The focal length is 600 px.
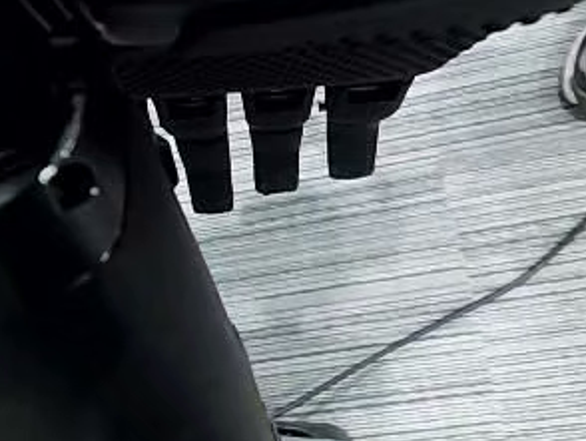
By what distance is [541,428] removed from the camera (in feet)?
1.80

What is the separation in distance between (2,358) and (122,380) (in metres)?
0.02

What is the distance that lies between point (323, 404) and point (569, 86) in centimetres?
37.5

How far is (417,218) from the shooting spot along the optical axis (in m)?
0.60

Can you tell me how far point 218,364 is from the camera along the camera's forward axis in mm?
94

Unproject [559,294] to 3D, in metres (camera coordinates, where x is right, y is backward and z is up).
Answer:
(0.232, -0.574, -0.066)

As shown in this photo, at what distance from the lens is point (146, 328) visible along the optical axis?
3.16 inches

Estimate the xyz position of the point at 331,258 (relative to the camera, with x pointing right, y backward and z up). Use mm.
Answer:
(36, -592, -37)

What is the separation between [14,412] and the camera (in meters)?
0.08

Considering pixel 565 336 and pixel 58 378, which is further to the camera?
pixel 565 336

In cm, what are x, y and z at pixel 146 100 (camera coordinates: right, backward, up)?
(-2.0, -8.1, 1.6)

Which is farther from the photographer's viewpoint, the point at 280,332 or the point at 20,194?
the point at 280,332

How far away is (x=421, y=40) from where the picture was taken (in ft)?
0.23

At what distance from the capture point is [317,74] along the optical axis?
0.251 feet

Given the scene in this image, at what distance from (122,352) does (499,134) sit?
1.912ft

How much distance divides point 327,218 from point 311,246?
3.2cm

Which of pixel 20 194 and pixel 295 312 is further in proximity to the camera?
pixel 295 312

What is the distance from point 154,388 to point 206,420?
13 millimetres

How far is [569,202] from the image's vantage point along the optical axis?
0.59m

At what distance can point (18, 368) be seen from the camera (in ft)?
0.24

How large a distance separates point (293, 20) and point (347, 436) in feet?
1.77
